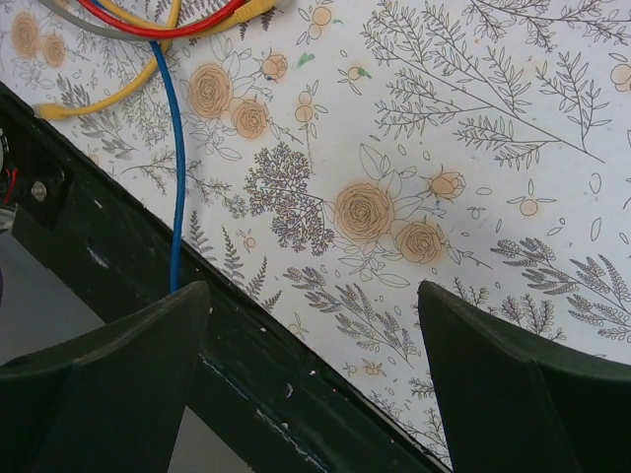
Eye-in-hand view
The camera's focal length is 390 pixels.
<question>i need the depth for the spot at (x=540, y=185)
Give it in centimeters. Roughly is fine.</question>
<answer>21 cm</answer>
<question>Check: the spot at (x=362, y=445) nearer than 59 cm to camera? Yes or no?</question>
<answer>yes</answer>
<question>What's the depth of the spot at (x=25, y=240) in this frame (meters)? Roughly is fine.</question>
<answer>0.41 m</answer>
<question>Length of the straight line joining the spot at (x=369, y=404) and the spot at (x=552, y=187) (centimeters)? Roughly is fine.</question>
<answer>19 cm</answer>
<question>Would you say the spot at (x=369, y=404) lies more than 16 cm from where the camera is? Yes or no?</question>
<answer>yes</answer>
